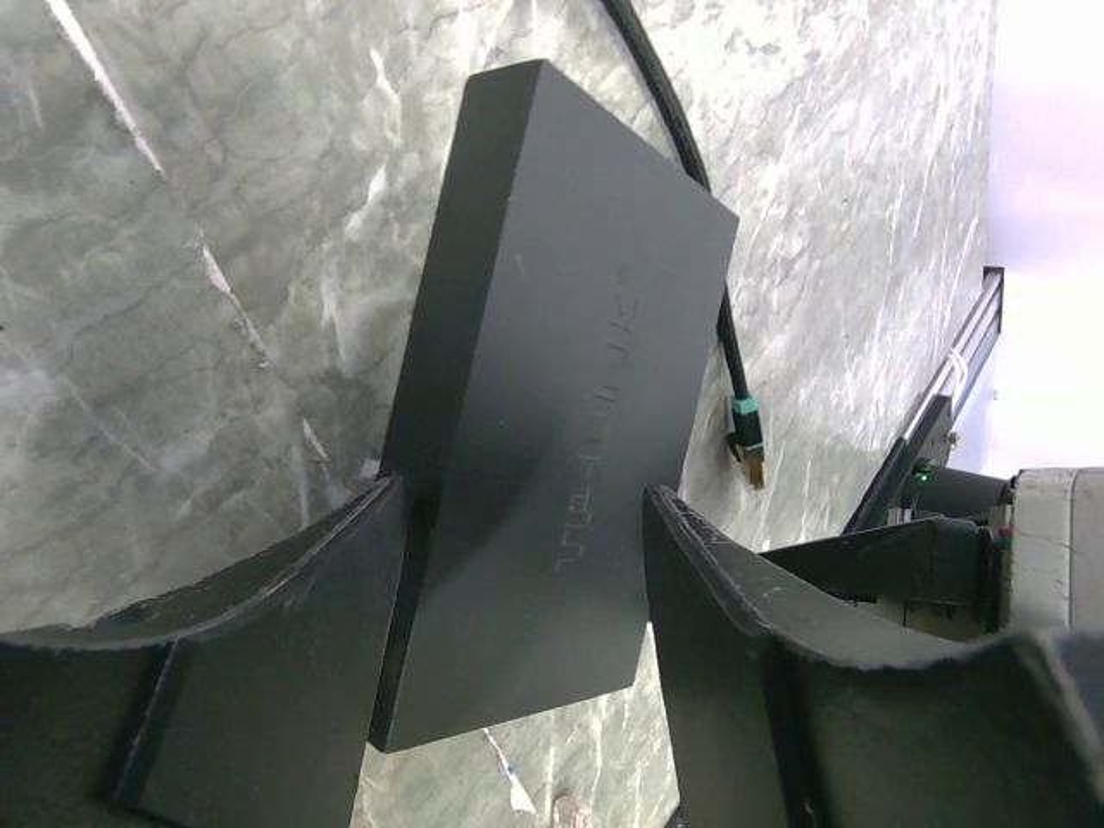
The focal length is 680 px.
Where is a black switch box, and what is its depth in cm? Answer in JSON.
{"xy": [577, 263], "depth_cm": 15.9}
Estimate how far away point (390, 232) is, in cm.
15.6
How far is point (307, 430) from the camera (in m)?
0.15
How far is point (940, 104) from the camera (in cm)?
43.2
